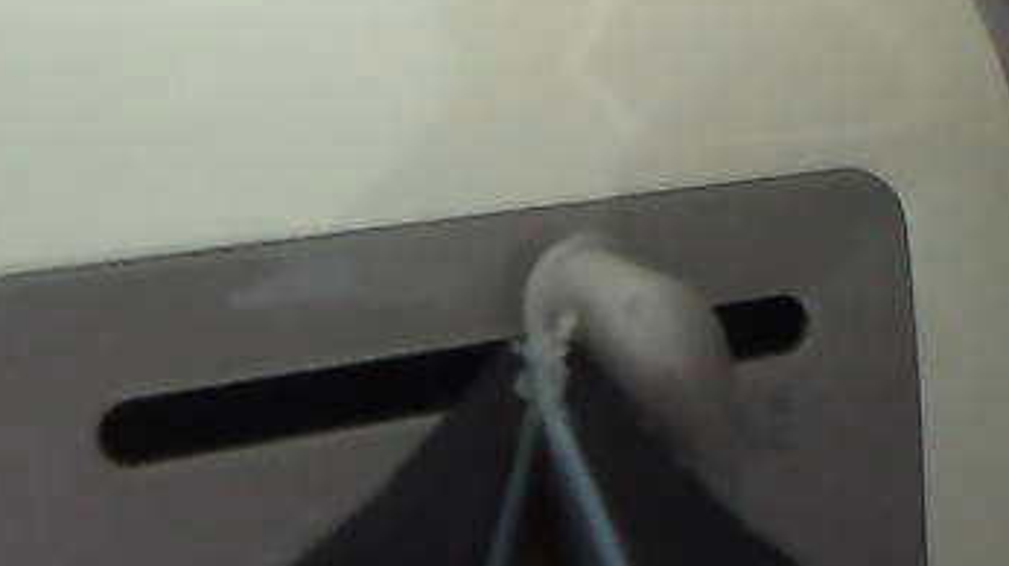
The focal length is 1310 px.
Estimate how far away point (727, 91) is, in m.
0.18
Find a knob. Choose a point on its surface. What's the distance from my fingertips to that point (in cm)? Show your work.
Where the fingertips would meet: at (564, 372), depth ≈ 13.4 cm
Knob: at (619, 301), depth ≈ 15.2 cm
Ahead = object depth - fingertip depth = 15.2 - 13.4 = 1.8 cm
Right of the fingertips ≈ 0.6 cm
Down from the fingertips ≈ -0.5 cm
Distance = sqrt(ahead^2 + right^2 + down^2) = sqrt(1.8^2 + 0.6^2 + (-0.5)^2) = 2.0 cm
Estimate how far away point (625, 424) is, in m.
0.11
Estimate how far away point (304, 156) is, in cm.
15.6
